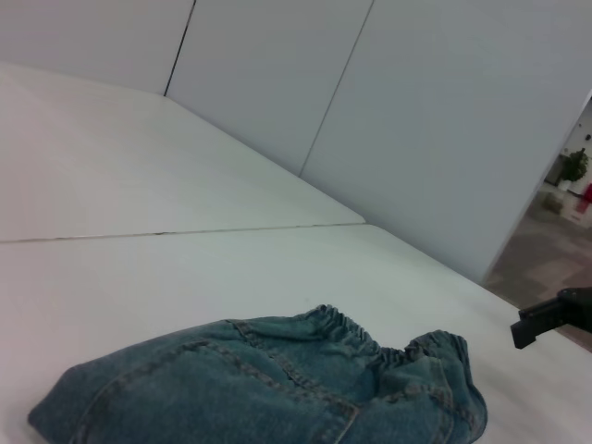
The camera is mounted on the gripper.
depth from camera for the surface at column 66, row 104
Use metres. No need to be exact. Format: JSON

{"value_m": 0.86}

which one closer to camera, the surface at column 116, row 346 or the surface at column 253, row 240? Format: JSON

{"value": "surface at column 116, row 346"}

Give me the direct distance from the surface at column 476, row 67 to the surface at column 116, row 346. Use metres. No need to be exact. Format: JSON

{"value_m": 0.71}

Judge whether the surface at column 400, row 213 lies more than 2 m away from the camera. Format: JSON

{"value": false}

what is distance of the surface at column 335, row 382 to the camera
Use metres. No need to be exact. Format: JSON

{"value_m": 0.41}

